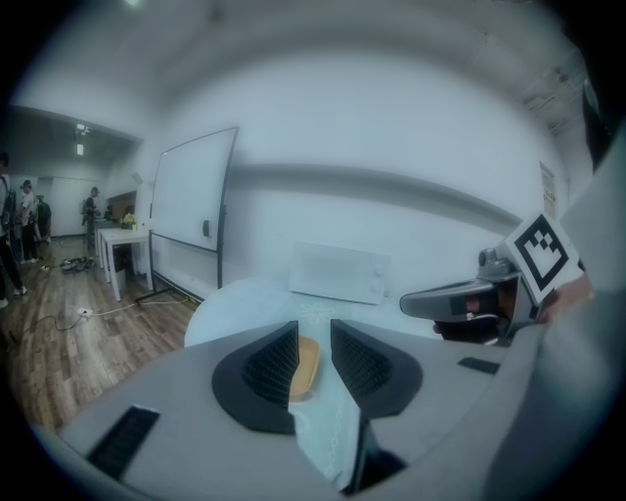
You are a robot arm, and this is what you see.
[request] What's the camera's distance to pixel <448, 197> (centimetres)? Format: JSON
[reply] {"result_cm": 81}
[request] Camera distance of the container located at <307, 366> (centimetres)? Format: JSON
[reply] {"result_cm": 30}
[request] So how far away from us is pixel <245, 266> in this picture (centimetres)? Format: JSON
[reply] {"result_cm": 120}
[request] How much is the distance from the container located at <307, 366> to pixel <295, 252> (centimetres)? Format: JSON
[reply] {"result_cm": 46}
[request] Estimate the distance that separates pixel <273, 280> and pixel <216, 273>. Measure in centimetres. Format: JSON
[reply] {"result_cm": 84}
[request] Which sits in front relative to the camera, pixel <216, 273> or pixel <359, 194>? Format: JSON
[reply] {"result": "pixel <359, 194>"}
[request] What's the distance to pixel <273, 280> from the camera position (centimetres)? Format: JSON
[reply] {"result_cm": 81}
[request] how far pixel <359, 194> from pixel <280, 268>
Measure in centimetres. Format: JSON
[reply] {"result_cm": 80}
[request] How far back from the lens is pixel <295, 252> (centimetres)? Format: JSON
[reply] {"result_cm": 66}
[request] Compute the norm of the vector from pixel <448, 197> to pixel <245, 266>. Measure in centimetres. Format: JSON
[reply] {"result_cm": 168}
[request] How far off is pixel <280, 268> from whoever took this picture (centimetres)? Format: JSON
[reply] {"result_cm": 113}
